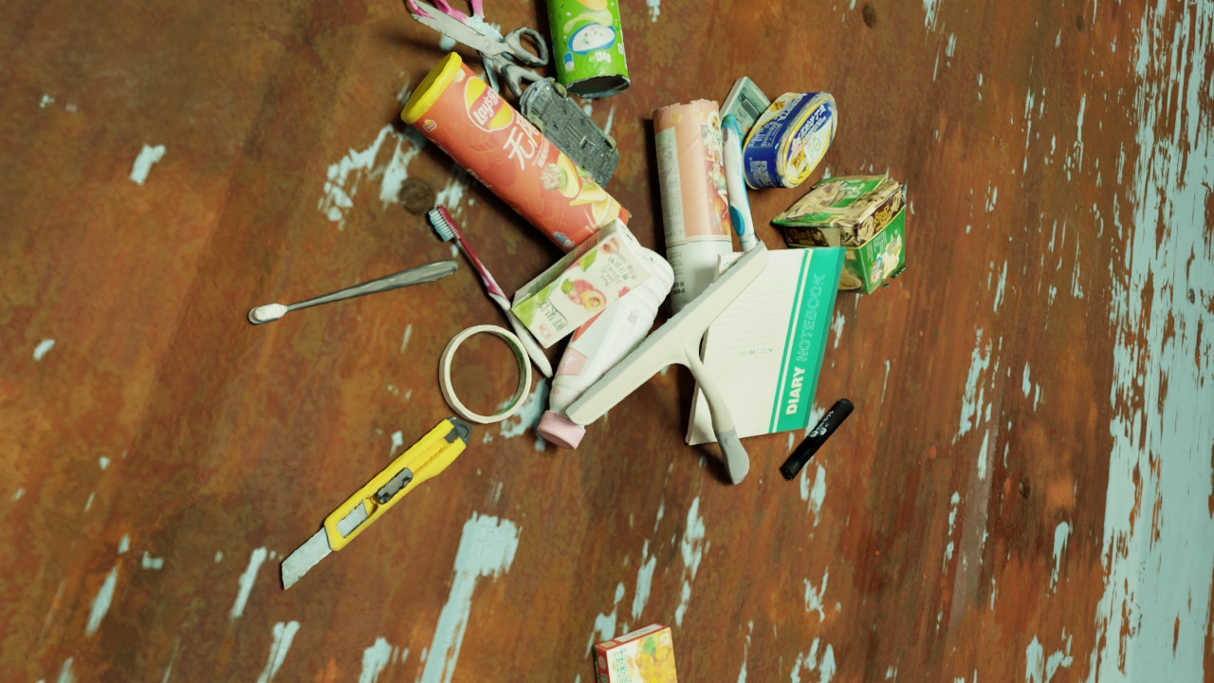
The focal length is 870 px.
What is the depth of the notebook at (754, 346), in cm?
88.2
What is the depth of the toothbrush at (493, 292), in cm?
77.5
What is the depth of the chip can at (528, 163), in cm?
76.9
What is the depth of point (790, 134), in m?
0.951
